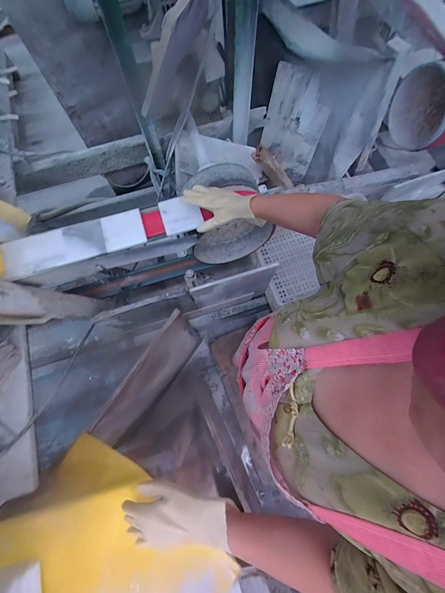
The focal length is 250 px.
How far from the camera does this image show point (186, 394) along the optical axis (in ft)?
4.090

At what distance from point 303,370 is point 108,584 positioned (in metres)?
0.547

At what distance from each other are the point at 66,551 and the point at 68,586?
0.166ft

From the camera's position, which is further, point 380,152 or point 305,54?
point 380,152

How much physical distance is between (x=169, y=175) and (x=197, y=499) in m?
1.114

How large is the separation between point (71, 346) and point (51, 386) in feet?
0.811

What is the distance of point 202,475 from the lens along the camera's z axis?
1.529ft

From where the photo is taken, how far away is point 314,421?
23.4 cm

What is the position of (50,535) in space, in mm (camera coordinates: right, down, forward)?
(-318, 442, 446)

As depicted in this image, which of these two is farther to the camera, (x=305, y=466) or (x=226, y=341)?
(x=226, y=341)

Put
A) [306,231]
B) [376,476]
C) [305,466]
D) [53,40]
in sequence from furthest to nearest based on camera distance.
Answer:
[53,40]
[306,231]
[305,466]
[376,476]

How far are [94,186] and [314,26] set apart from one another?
138.7 centimetres

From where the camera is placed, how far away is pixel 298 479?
22.8 cm

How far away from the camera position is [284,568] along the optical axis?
302 mm

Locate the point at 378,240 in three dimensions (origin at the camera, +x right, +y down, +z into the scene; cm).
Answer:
(14.2, -5.1, 22.6)

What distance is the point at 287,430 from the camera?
0.256m

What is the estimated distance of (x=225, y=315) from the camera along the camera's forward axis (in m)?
1.176

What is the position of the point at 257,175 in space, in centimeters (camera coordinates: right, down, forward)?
(14.8, -51.2, 105.9)

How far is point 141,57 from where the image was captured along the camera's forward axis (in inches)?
33.85

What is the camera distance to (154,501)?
371 mm

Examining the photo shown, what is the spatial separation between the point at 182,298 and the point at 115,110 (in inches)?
40.02

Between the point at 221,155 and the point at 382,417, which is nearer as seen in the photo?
the point at 382,417

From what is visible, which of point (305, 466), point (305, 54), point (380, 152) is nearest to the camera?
point (305, 466)
